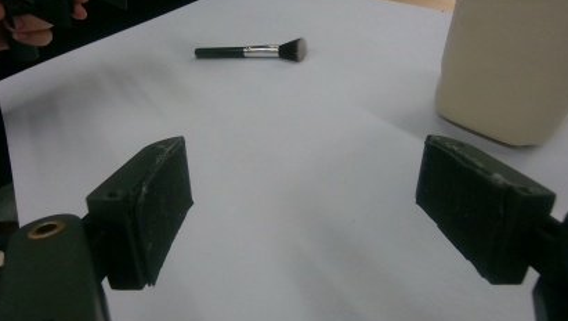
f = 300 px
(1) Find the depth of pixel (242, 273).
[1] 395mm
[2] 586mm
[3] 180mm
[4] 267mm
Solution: 3
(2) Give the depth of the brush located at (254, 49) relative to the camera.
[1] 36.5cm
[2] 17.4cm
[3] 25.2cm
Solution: 1
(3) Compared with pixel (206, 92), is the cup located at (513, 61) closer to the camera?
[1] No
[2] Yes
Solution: 2
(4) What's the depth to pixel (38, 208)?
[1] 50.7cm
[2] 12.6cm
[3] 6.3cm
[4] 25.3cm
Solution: 4
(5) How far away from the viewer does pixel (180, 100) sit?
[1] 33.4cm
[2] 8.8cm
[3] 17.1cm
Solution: 1
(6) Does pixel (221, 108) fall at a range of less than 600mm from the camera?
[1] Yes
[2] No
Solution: 1
